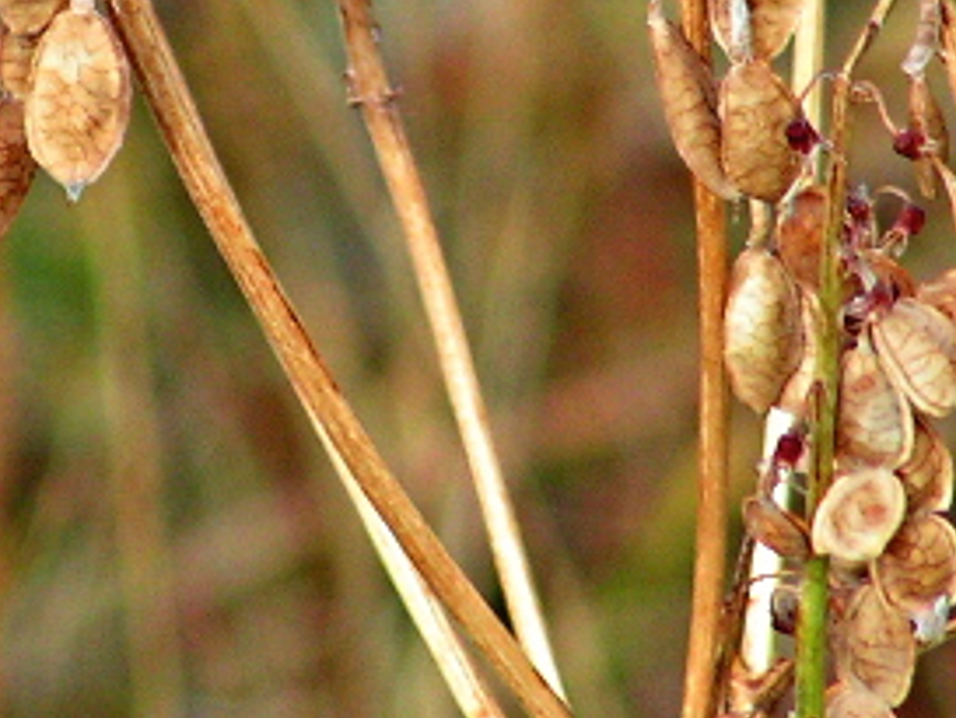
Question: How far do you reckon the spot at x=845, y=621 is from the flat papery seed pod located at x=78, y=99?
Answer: approximately 6.3 cm

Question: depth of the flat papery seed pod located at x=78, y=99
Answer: approximately 28.0 cm

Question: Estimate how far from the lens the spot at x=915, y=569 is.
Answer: approximately 28.4 cm

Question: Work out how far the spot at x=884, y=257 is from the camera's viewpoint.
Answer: approximately 28.1 cm

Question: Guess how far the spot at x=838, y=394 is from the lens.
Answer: approximately 28.2 cm

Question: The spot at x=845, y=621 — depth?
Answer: approximately 28.8 cm

